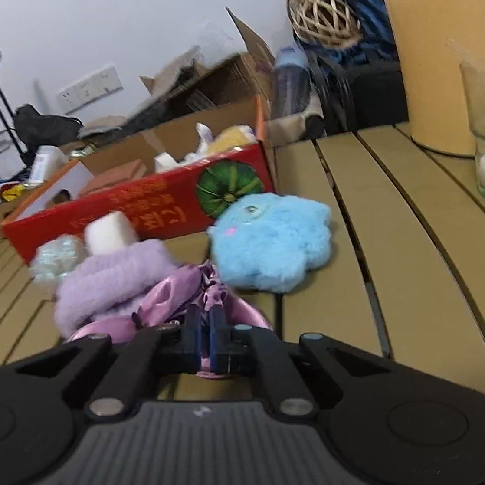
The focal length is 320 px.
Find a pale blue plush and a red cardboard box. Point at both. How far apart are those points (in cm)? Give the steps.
Pale blue plush: at (266, 241), depth ≈ 20.3 cm
Red cardboard box: at (164, 206), depth ≈ 29.3 cm
Offset in the image plane ≈ 8.1 cm
Depth offset = 29.3 − 20.3 = 9.0 cm
Total distance = √(offset in the image plane² + depth offset²) = √(8.1² + 9.0²) = 12.1 cm
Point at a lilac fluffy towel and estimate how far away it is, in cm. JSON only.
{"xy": [109, 284], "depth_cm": 21.2}
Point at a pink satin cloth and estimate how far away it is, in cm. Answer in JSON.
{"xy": [193, 284], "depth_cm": 15.2}
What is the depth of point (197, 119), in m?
0.465
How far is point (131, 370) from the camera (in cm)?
7.1
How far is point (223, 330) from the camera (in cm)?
10.9
